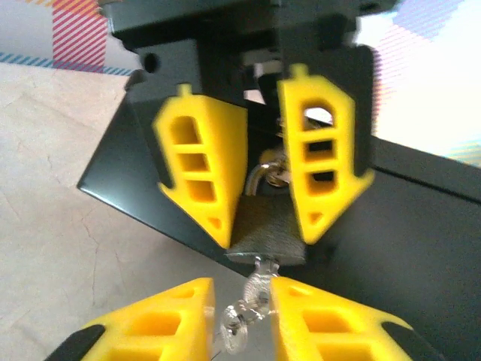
Query: If the gripper ignored the item closer to the image's top edge, which of the small grey padlock near [268, 219] or the silver key near [259, 282] would it pick?
Result: the silver key
Query: If this image loads line by line from the bottom up, which of the silver key near [259, 282] or the small grey padlock near [268, 219] appears on screen first?
Result: the silver key
